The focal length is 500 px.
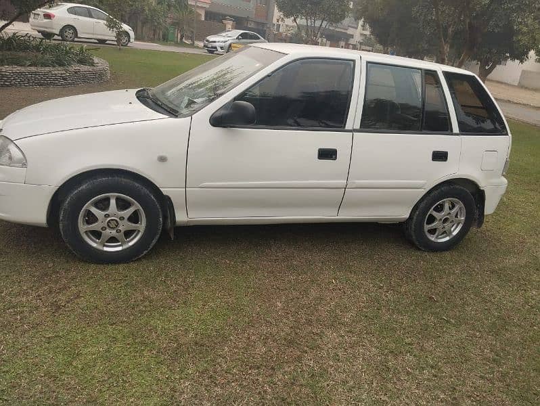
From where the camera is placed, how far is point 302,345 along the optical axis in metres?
3.14

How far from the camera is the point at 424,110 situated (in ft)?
14.0

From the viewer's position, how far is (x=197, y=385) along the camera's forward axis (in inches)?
106

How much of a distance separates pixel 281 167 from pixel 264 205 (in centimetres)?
35

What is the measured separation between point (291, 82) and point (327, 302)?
67.2 inches

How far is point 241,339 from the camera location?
10.2 ft

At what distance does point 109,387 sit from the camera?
2590mm

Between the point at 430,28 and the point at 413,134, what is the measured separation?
19.4 m

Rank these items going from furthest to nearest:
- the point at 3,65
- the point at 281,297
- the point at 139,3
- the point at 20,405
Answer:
the point at 139,3
the point at 3,65
the point at 281,297
the point at 20,405

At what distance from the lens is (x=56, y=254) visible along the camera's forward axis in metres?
3.80

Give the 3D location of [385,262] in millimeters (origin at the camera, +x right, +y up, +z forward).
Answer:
(1023, -525, 4406)

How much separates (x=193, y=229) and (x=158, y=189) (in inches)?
37.8

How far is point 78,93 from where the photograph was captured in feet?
36.4

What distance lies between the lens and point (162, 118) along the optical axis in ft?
11.9

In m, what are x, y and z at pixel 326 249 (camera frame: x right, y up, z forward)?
(0.51, -0.42, 4.52)

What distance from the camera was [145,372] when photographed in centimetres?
273

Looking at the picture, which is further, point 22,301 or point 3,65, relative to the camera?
point 3,65

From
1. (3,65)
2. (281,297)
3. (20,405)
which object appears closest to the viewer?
(20,405)

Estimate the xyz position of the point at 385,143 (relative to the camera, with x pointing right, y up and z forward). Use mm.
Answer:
(951, 488, 4094)

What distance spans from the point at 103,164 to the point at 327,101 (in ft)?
5.85

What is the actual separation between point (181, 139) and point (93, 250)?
3.43ft

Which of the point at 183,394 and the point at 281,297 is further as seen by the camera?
the point at 281,297

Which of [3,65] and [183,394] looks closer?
[183,394]
